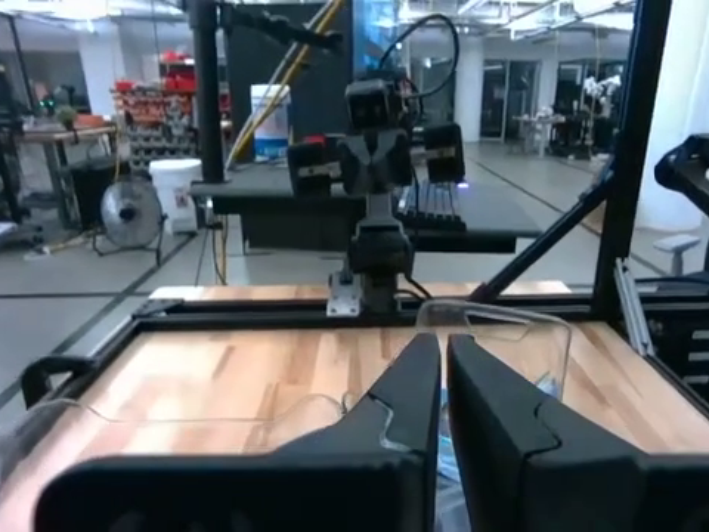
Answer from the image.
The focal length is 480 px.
How far is the surface at 491,445 from me, looking through this camera?
0.07 metres
How far is the surface at 635,355 from me, looking through this camera?
0.62 metres
How far is the surface at 346,331 from me, looking through this camera?
0.73 metres
How far is the surface at 674,111 from me, looking through this camera?
3.31 metres
How far is the surface at 81,178 from me, looking through this camera?
3.93 metres
How far is the surface at 6,322 from me, looking through this camera?
2.73 metres
Range to the surface at 36,259?
3.70 metres
